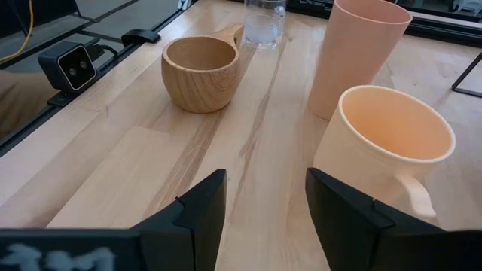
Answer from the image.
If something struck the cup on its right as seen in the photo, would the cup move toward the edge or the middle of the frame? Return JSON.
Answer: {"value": "the middle"}
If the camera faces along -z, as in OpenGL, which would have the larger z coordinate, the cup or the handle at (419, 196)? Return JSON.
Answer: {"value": "the handle"}
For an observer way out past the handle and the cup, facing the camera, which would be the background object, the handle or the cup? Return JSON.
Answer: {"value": "the handle"}
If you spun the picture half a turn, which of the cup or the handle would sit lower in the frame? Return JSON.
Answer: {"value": "the cup"}
